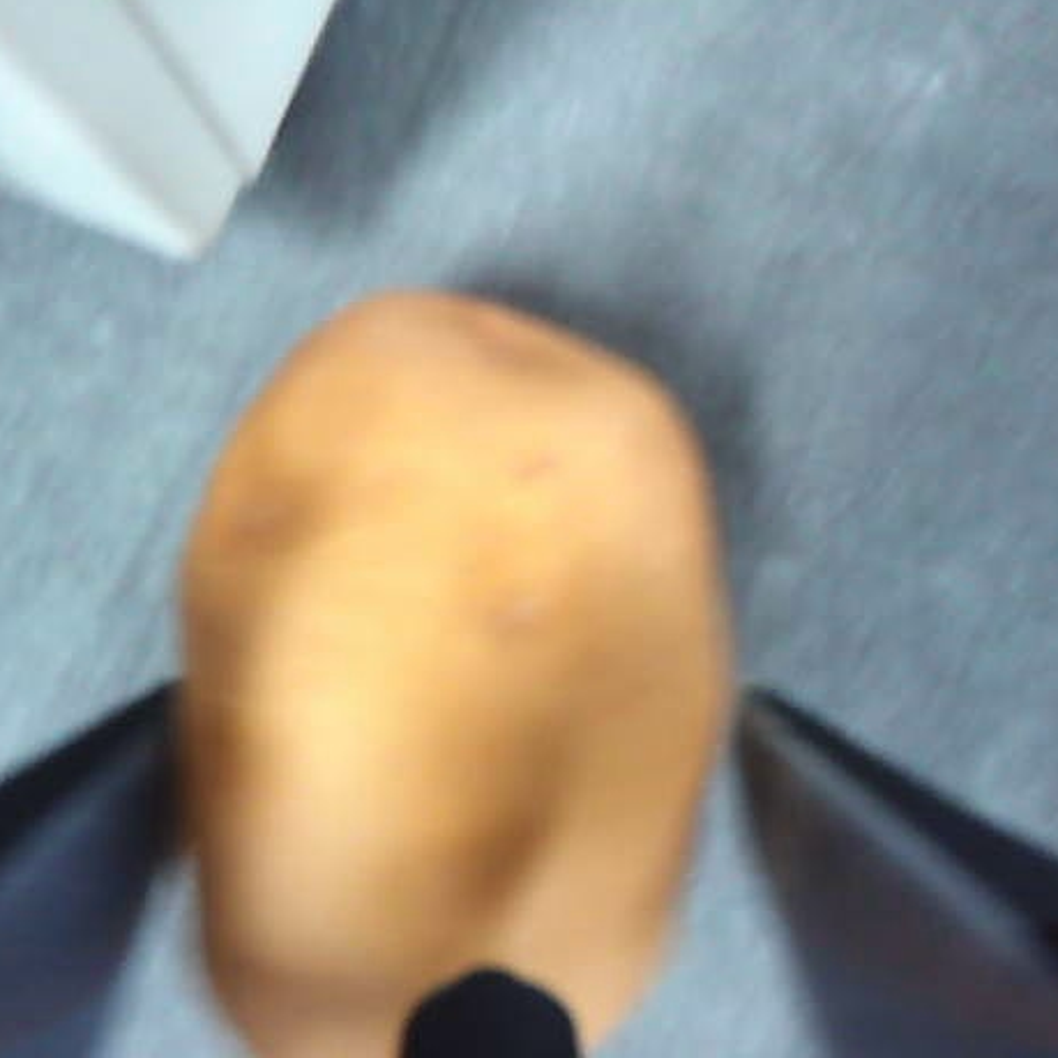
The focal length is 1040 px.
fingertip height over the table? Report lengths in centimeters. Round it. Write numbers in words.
Two centimetres.

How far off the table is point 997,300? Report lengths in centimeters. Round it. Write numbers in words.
Zero centimetres.

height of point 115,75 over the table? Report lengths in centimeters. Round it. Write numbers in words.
Seven centimetres.

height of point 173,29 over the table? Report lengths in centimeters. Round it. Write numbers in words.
Six centimetres.

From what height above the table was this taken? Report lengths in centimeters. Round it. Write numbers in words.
Sixteen centimetres.

